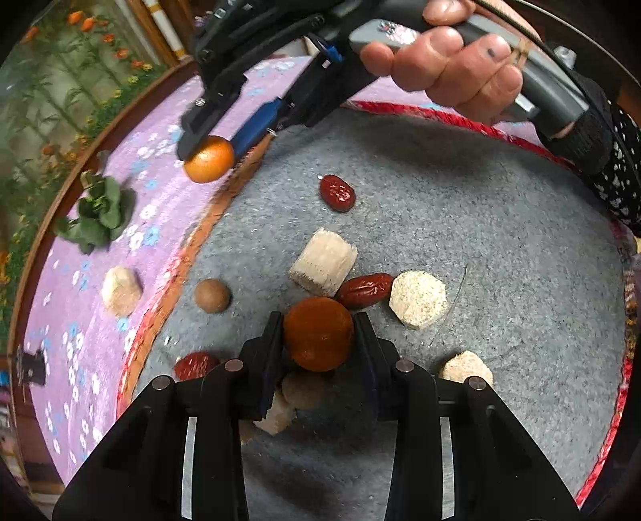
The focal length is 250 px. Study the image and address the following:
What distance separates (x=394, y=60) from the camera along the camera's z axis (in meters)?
0.081

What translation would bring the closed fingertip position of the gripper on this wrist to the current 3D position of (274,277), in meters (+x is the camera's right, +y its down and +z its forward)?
(-0.027, -0.025, 0.024)

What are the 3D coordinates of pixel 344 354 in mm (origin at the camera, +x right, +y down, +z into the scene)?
(12, 41, 103)

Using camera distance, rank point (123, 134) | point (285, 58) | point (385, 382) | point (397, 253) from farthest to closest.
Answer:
point (123, 134), point (285, 58), point (397, 253), point (385, 382)

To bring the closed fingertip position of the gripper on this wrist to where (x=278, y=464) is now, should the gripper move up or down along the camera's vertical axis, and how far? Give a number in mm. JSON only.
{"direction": "down", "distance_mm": 77}

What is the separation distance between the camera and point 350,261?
13.0cm

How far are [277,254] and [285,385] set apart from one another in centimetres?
8.4

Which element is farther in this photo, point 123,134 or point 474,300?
point 123,134

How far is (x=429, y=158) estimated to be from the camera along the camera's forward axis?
0.168 m

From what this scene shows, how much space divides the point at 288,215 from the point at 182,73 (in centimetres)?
142.5

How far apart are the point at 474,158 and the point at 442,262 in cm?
10.4

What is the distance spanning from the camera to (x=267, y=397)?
2.78 inches

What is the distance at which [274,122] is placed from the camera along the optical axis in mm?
148

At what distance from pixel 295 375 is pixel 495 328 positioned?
4.44 inches

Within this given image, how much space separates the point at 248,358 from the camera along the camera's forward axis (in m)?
0.081

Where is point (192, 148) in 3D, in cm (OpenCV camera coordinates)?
(-7.4, -6.7, 12.2)

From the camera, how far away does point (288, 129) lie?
0.217 meters

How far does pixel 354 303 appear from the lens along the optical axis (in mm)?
126

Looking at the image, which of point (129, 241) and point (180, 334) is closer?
point (180, 334)

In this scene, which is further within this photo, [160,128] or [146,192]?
[160,128]

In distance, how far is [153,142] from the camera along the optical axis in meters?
0.329

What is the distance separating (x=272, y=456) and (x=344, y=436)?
0.043 meters

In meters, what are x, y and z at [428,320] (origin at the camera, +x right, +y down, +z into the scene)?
(0.053, 0.028, 0.108)

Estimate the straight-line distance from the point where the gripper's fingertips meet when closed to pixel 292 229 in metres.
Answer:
0.070

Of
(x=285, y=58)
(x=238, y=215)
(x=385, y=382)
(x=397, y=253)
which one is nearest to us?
(x=385, y=382)

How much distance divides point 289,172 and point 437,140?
13.0cm

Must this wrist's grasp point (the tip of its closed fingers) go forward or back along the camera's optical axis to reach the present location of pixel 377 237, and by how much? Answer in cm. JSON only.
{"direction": "forward", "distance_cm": 2.0}
